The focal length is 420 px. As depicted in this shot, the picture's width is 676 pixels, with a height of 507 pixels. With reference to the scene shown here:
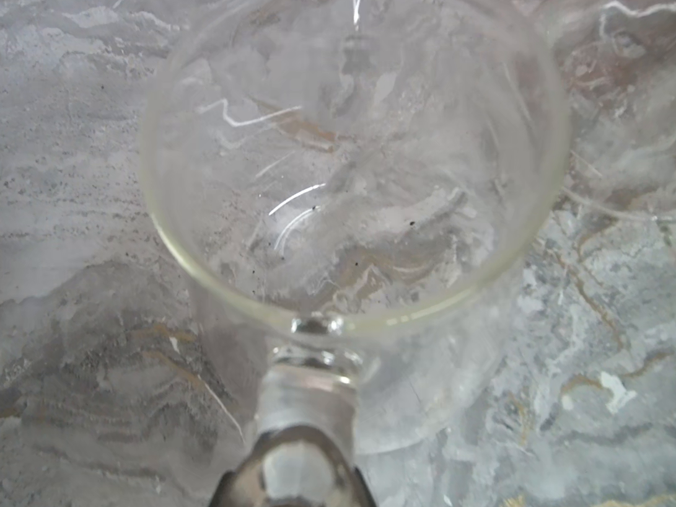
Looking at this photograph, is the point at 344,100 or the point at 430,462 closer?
the point at 430,462

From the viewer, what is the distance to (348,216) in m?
0.191

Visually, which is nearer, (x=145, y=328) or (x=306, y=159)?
(x=145, y=328)

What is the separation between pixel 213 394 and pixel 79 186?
0.383 ft

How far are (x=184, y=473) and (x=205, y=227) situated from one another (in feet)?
0.321

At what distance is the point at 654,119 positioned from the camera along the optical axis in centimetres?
20.5

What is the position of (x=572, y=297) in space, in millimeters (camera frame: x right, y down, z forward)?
(95, 17, 185)

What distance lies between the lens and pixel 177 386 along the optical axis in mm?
172

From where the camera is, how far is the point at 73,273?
0.598 feet

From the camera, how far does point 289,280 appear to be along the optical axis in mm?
184

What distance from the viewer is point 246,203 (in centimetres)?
19.2

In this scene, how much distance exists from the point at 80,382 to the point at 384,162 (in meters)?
0.164

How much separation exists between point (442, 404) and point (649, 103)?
0.520 ft

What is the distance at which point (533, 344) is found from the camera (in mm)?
180

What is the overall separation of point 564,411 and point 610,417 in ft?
0.054

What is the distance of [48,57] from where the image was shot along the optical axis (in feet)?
0.687

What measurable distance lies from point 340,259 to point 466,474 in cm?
9.3

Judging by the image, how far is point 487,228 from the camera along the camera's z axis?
191 millimetres

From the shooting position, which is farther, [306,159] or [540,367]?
[306,159]

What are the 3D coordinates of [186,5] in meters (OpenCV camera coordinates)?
(-0.083, -0.125, 0.218)

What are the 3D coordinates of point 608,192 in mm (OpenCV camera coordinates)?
(115, -25, 196)
